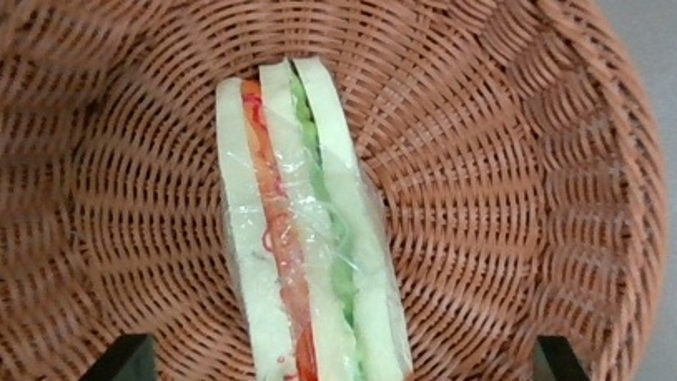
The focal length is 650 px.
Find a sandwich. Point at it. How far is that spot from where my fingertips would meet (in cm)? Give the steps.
Where the fingertips would meet: pixel (349, 348), depth ≈ 16.3 cm
Sandwich: pixel (310, 262), depth ≈ 21.5 cm
Ahead = object depth - fingertip depth = 21.5 - 16.3 = 5.2 cm
Right of the fingertips ≈ -1.7 cm
Down from the fingertips ≈ -1.2 cm
Distance = sqrt(ahead^2 + right^2 + down^2) = sqrt(5.2^2 + (-1.7)^2 + (-1.2)^2) = 5.6 cm
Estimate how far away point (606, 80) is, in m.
0.242
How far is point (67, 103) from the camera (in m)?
0.282
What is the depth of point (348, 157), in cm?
24.1
